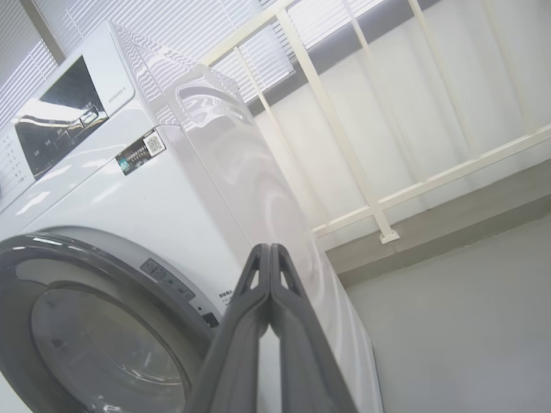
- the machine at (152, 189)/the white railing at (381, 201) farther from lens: white railing
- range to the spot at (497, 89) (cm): 105.2
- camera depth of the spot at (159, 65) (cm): 38.6
